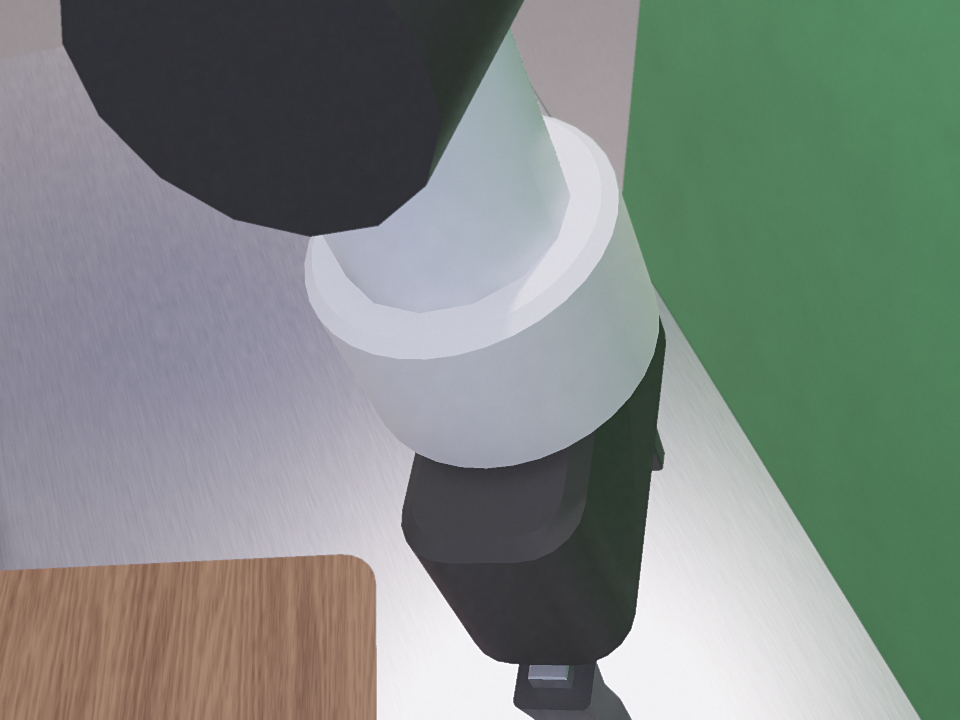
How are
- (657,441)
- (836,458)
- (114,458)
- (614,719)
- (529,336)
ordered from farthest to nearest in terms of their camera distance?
(836,458)
(114,458)
(657,441)
(614,719)
(529,336)

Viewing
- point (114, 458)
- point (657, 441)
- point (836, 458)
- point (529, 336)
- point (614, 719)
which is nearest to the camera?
point (529, 336)

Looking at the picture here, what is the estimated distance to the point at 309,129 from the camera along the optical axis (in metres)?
0.239

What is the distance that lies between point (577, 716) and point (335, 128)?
0.184 m

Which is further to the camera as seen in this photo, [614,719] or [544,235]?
[614,719]

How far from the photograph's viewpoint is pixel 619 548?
1.122 feet

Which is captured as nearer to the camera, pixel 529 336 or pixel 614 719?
pixel 529 336

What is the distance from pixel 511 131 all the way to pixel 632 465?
4.54 inches

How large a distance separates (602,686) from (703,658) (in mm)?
180

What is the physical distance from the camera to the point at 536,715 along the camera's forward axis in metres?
0.363

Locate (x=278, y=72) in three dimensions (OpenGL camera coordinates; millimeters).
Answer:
(-33, 47, -232)

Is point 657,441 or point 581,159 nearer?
point 581,159

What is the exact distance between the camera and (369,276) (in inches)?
11.54

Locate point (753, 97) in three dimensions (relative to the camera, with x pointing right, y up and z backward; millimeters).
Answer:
(156, 150, -809)

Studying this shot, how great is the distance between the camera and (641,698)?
1.732 ft

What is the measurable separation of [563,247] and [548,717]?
13.4cm

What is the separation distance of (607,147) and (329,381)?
108.1cm

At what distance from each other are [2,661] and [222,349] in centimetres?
17.1

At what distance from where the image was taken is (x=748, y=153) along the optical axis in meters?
0.835

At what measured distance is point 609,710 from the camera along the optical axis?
0.377 m

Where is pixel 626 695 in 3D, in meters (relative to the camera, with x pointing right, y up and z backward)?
(0.055, -0.125, -0.529)

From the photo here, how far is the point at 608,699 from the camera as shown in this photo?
1.234 feet

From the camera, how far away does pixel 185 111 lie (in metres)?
0.246
